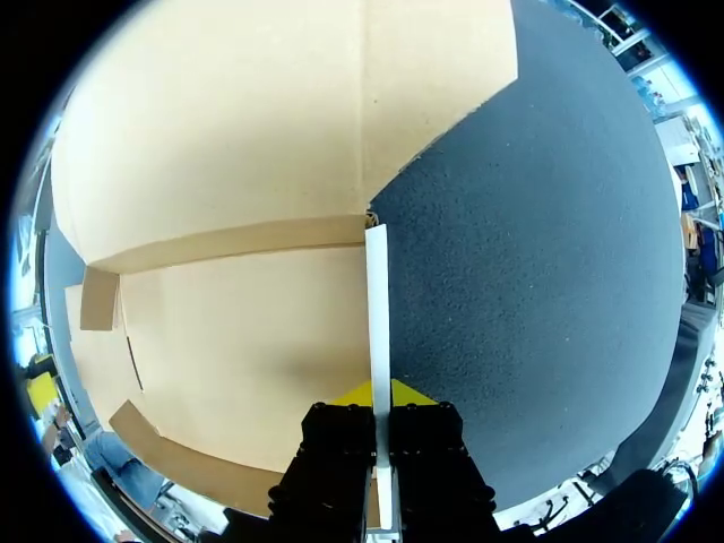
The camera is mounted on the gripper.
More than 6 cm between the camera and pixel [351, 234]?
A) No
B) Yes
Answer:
B
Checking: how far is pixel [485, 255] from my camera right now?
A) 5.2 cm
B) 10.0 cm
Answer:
B
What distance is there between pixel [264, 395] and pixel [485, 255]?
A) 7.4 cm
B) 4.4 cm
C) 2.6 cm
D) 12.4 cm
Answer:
D
